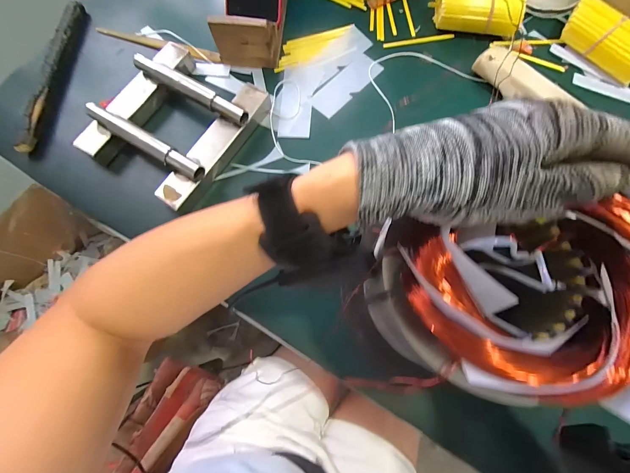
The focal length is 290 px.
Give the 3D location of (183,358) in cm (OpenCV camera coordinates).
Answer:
(-44.7, 41.4, 97.3)

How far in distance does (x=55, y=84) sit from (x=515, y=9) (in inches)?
26.31

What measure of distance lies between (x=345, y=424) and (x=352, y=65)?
55.6 cm

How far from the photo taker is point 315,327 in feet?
1.042

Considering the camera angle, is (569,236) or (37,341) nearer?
(37,341)

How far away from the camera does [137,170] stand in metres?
0.416

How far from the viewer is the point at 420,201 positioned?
14.0 cm

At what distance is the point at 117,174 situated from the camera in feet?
1.296

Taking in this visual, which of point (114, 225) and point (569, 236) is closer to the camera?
point (569, 236)

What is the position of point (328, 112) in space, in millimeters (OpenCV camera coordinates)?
(19, -174, 405)

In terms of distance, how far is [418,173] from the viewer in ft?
0.440

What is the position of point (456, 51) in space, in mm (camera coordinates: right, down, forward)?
(207, -270, 420)

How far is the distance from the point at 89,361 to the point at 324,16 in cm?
53.7

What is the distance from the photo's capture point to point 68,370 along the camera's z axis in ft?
0.518

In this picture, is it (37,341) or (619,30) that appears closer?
(37,341)

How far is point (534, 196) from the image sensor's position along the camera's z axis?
13.1 cm

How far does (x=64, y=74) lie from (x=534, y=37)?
708 mm

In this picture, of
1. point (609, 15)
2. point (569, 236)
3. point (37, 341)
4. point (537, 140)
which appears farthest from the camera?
point (609, 15)

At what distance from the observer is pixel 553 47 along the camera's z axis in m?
0.419

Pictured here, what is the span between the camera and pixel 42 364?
0.154 m

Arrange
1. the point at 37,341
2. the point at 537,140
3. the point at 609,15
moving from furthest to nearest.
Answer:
the point at 609,15 → the point at 37,341 → the point at 537,140

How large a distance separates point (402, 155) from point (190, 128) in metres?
0.429

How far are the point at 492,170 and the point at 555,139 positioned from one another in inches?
1.31
